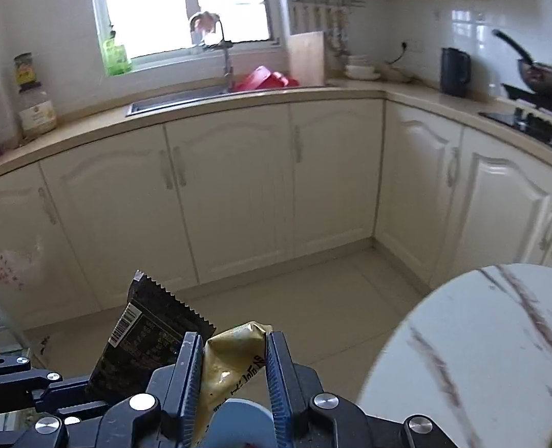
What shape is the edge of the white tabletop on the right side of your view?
The edge of the tabletop is curved, as if it were round.
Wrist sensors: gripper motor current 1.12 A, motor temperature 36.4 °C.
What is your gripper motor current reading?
It reads 1.12 A.
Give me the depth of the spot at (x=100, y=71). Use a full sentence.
From where the picture was taken, the spot at (x=100, y=71) is about 117.2 centimetres away.
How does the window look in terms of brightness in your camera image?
The window is very bright and washed out compared with the rest of the room.
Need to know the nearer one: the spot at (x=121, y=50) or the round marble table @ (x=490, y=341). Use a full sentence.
Of the spot at (x=121, y=50) and the round marble table @ (x=490, y=341), the lower depth value goes to the round marble table @ (x=490, y=341).
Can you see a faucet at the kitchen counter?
Yes, there is a faucet by the sink, in front of the window.
